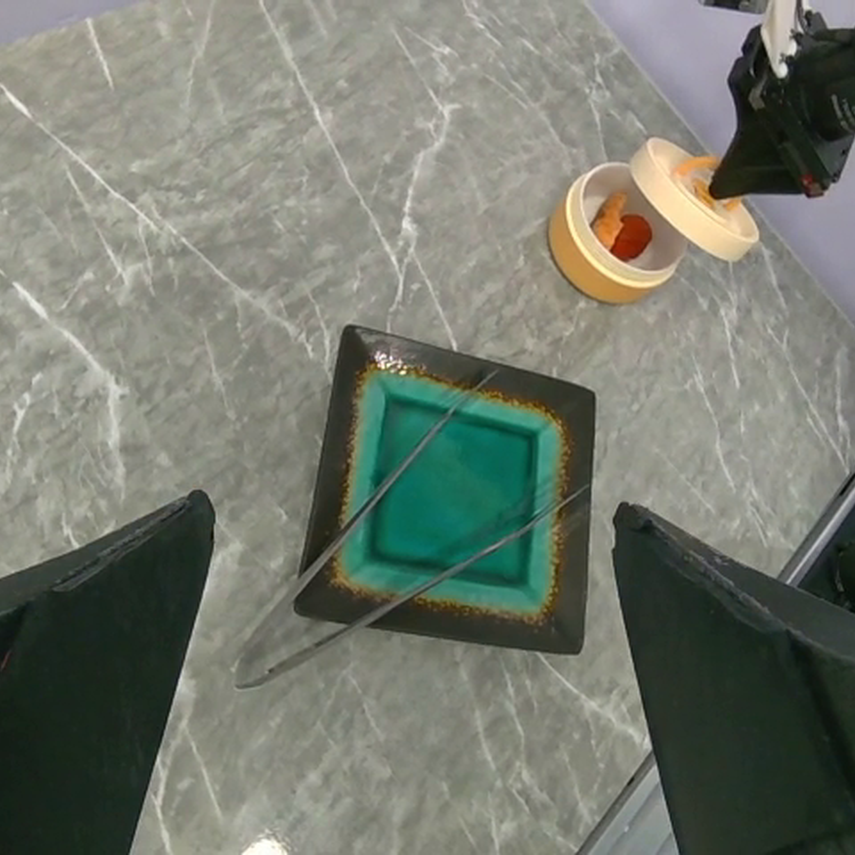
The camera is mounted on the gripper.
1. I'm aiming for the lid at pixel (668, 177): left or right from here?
Right, I think.
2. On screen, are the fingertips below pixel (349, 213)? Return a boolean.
True.
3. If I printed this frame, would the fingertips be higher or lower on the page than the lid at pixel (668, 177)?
The fingertips are lower in the frame.
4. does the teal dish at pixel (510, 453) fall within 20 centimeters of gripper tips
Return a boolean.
false
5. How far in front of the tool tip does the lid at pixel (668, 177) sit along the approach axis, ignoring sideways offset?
The lid at pixel (668, 177) is 384 millimeters ahead.
